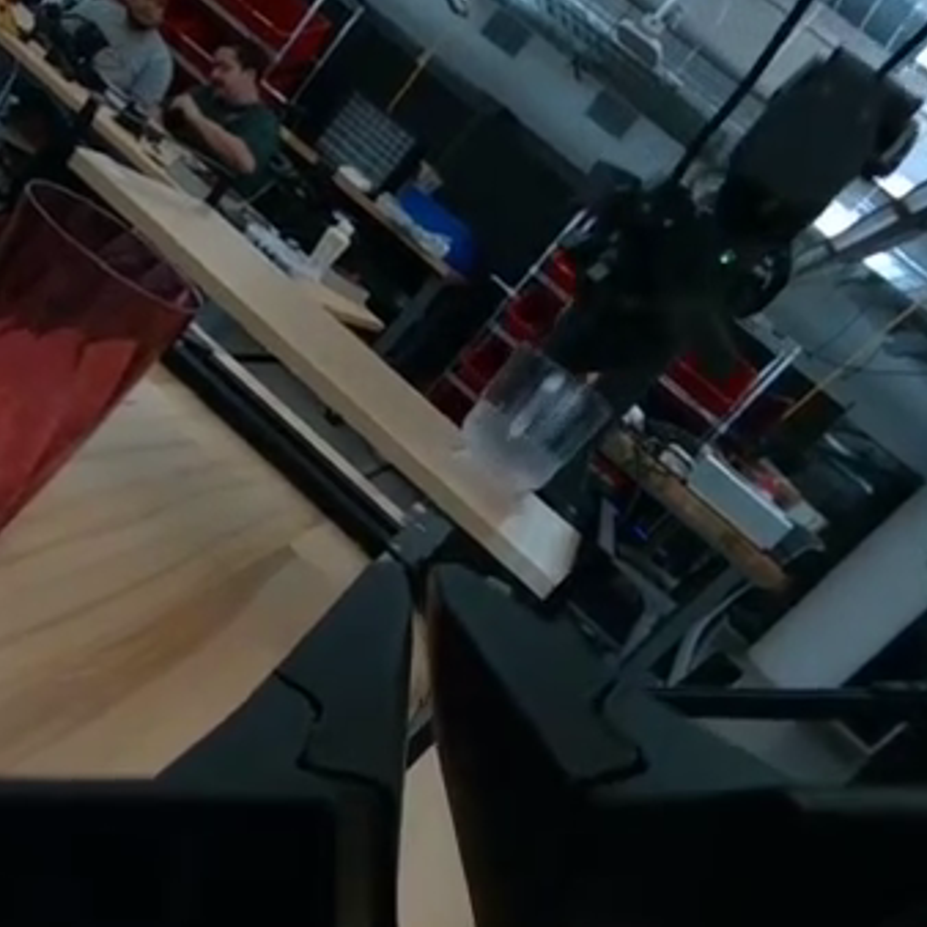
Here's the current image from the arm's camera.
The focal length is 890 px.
**What is the forward (approach-axis) distance from the jaw tips to the red tumbler at (x=80, y=308)?
1: 26.5 centimeters
2: 13.7 centimeters**
1

**Must the jaws be moved left so they line up with the red tumbler at (x=80, y=308)?
1: No
2: Yes**
2

